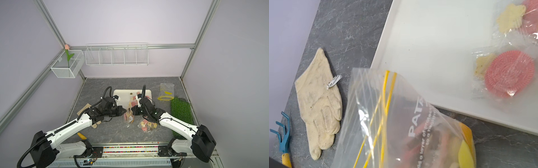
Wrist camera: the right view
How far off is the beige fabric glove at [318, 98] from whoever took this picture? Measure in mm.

430

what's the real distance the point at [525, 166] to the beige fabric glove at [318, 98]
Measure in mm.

400

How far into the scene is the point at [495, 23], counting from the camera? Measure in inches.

10.6

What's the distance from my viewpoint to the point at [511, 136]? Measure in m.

0.218

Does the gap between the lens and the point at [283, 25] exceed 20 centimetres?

yes

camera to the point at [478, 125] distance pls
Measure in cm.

24.0

